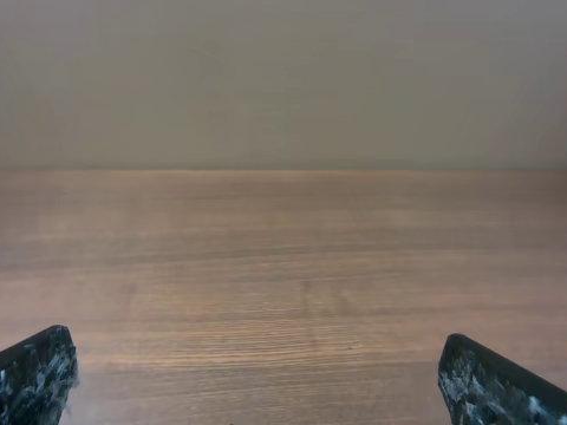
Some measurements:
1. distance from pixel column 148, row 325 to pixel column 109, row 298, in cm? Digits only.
5
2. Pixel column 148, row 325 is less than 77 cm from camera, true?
Yes.
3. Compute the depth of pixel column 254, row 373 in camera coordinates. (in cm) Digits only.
29
